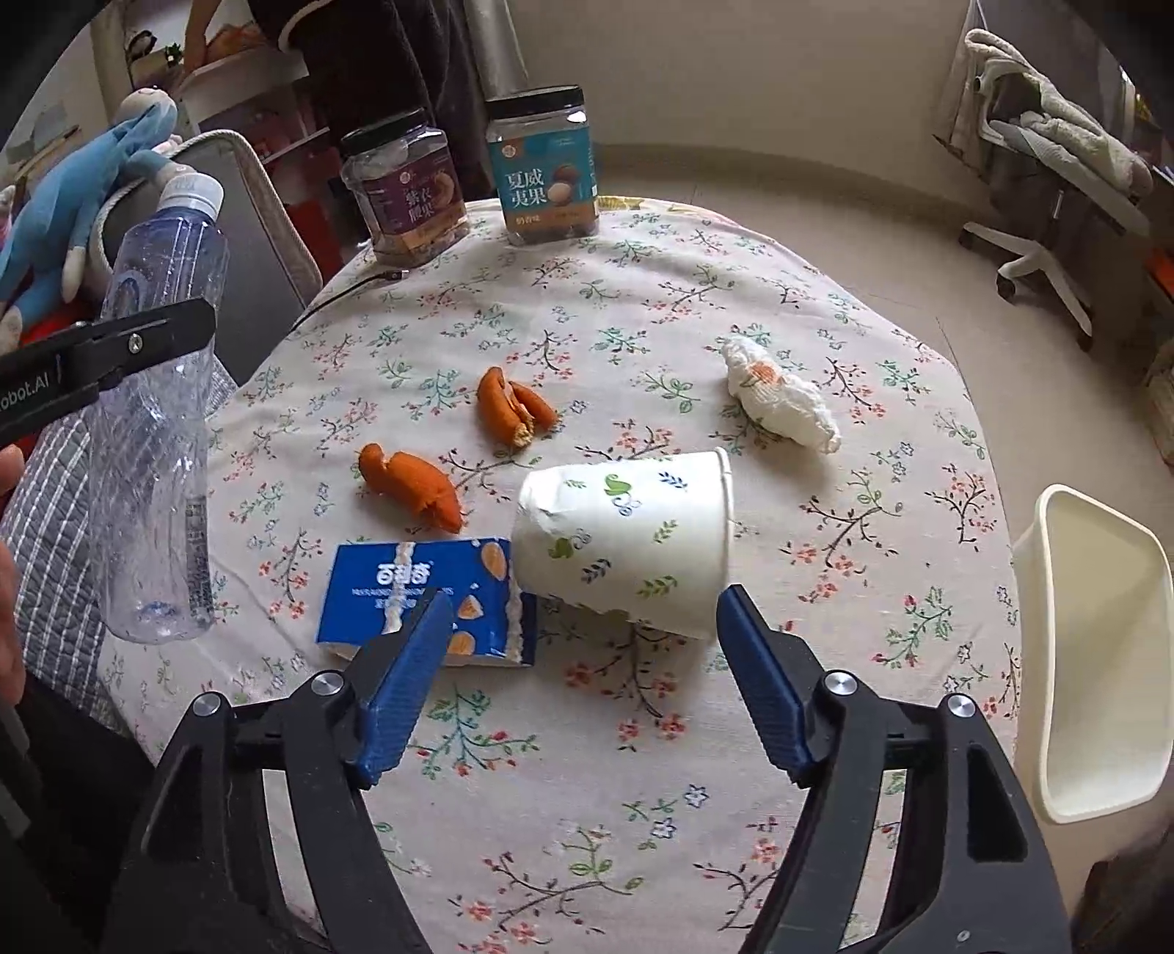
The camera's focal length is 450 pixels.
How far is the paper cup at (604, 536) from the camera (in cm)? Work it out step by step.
Actual span ≈ 7.7 cm
Opposite edges: (512, 531), (729, 545)
Span in the image = √((729 - 512)² + (545 - 531)²) = 217 px
Distance = focal length · actual span / span in the image = 450 · 7.7 / 217 = 16.0 cm
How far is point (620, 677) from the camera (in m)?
0.171
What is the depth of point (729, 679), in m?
0.165
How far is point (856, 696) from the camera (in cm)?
6.7
